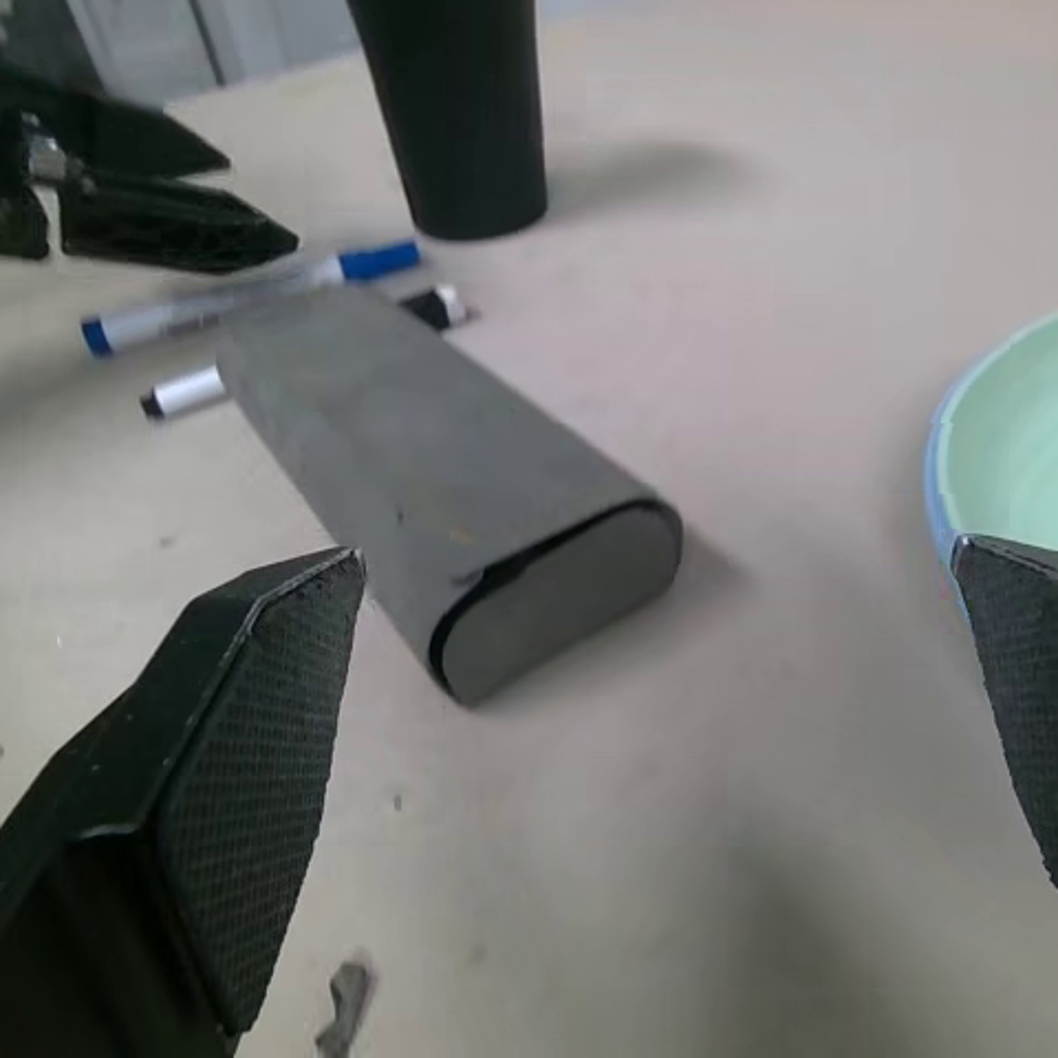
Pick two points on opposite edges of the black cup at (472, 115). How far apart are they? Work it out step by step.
True span ≈ 6.4 cm
Endpoints: (387, 121), (541, 111)
Span in the image = √((541 - 387)² + (121 - 111)²) = 154 px
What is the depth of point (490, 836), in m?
0.157
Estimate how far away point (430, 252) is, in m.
0.372
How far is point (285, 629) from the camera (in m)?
0.079
